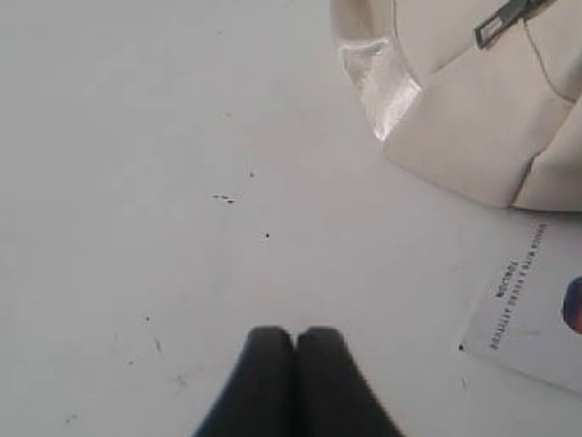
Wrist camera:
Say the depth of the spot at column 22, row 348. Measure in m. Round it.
0.29 meters
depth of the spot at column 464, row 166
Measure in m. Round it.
0.29 meters
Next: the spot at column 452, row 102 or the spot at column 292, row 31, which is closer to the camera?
the spot at column 452, row 102
